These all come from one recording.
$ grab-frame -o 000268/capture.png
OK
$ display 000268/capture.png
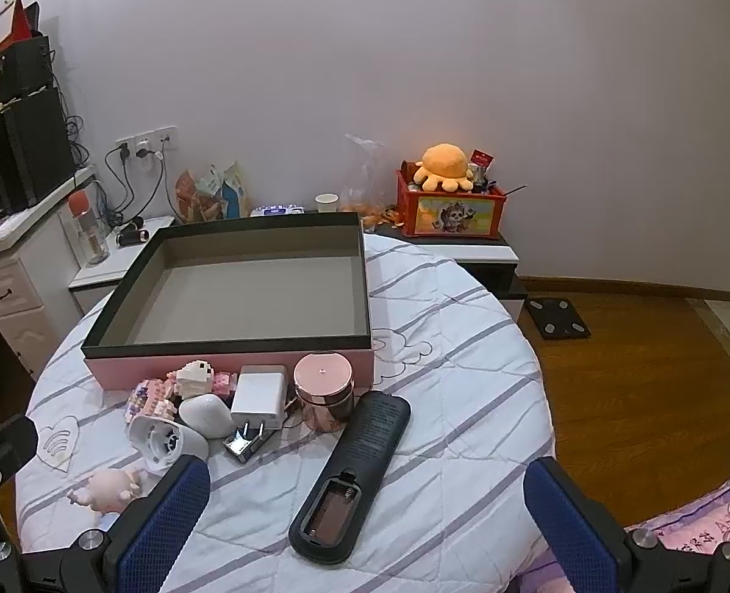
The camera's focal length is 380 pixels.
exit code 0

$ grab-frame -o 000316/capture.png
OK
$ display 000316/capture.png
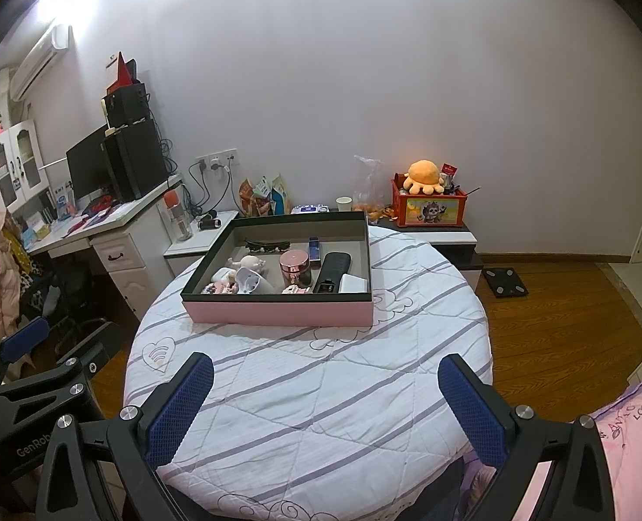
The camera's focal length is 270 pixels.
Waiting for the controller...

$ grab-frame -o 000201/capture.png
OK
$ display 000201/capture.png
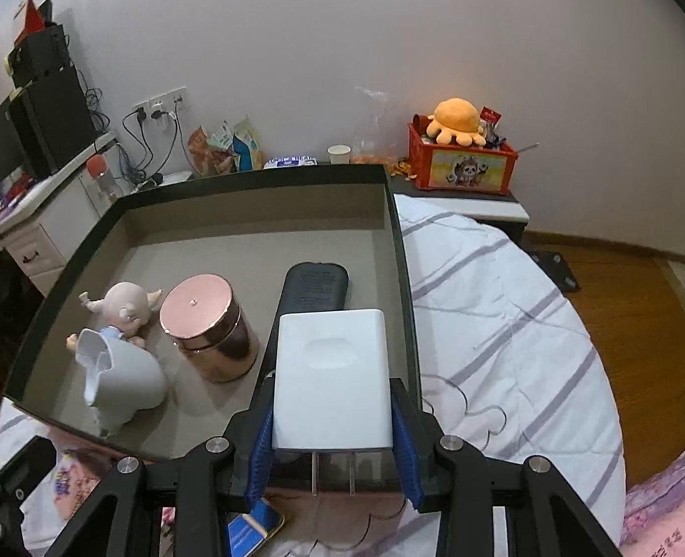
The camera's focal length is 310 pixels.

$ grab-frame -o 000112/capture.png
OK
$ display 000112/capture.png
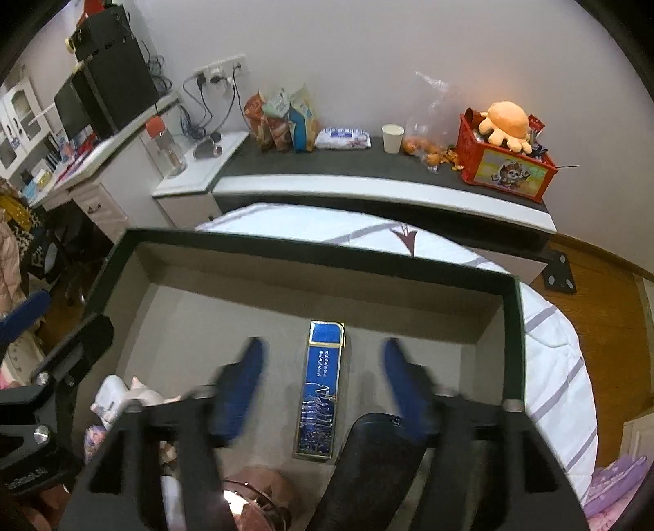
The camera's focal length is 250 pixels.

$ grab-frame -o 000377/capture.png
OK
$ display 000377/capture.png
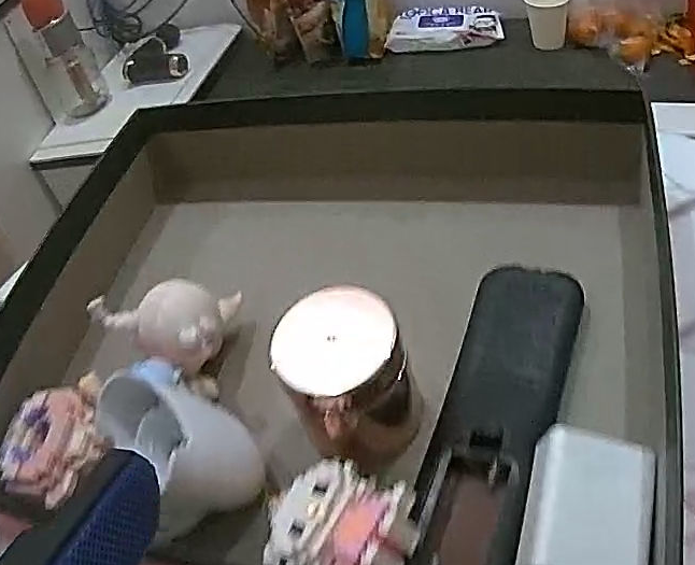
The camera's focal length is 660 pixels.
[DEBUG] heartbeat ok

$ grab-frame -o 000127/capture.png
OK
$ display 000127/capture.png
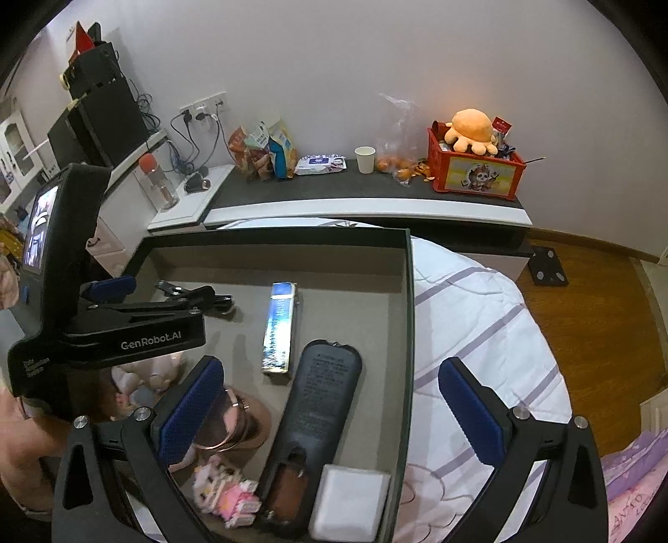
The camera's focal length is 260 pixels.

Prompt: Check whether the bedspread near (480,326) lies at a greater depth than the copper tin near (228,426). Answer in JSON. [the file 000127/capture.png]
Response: {"answer": true}

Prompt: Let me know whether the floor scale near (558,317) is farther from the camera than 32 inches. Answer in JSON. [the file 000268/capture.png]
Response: {"answer": true}

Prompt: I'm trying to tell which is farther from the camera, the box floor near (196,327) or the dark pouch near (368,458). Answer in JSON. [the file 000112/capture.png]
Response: {"answer": "box floor"}

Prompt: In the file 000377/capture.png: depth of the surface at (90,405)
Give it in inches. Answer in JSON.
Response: {"answer_in": 10.1}

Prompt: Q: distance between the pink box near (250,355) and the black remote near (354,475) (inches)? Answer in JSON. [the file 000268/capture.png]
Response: {"answer_in": 4.8}

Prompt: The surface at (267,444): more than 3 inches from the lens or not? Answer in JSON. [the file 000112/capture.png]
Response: {"answer": true}

